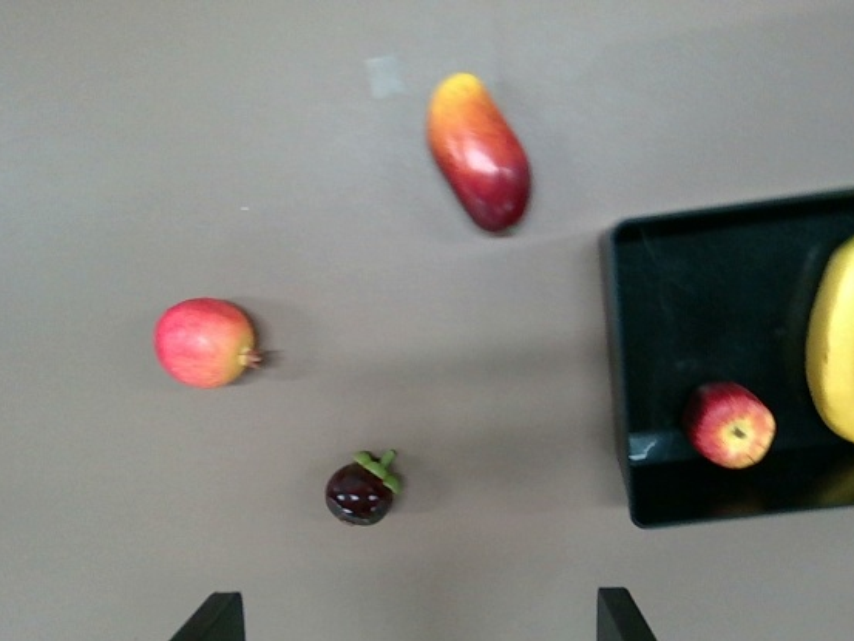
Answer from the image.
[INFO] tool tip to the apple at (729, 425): 39.7 cm
